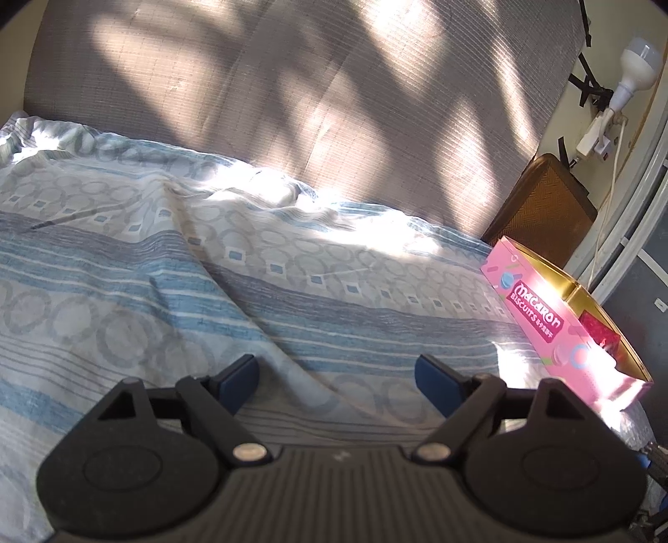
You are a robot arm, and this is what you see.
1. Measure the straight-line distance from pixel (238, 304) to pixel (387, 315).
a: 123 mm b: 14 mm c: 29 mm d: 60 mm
a: 123 mm
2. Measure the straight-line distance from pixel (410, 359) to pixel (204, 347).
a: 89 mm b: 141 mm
b: 141 mm
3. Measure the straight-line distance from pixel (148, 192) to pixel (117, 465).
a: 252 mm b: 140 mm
a: 252 mm
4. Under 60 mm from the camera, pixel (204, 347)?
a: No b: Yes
a: No
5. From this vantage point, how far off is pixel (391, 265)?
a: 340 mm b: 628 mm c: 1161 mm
a: 340 mm
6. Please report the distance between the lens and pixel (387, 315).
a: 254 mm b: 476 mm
a: 254 mm
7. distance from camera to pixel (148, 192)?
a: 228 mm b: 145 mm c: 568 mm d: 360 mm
a: 228 mm
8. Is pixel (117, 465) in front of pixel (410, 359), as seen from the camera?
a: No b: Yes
b: Yes
